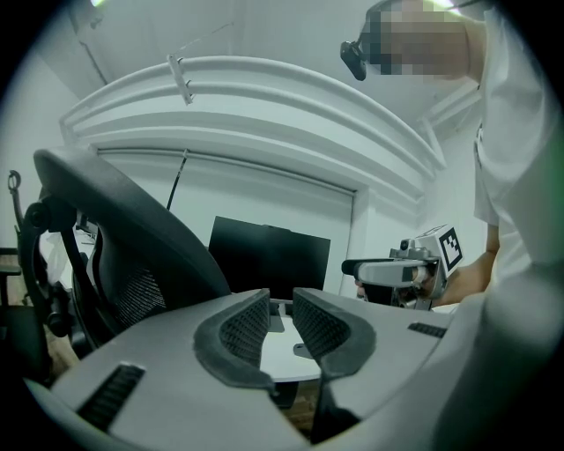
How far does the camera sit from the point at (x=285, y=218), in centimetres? Depth: 120 centimetres.
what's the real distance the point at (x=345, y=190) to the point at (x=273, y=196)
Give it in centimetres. My estimate is 77 centimetres.
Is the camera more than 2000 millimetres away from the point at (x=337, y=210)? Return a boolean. False
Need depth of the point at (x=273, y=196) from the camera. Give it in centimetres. Close to 120 centimetres.
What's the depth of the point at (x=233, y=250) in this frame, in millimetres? It's roughly 538 millimetres from the lens.
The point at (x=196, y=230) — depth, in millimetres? 1043 millimetres from the camera.
